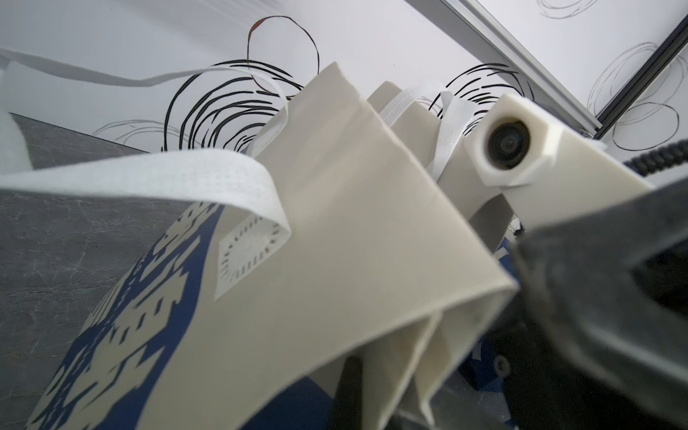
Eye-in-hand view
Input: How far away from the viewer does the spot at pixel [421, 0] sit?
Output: about 46.4 cm
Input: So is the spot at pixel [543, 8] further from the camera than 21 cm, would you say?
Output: yep
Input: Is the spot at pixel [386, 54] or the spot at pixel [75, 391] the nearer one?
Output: the spot at pixel [75, 391]
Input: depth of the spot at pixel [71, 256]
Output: about 29.2 cm
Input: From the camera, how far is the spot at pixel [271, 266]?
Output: about 8.9 cm
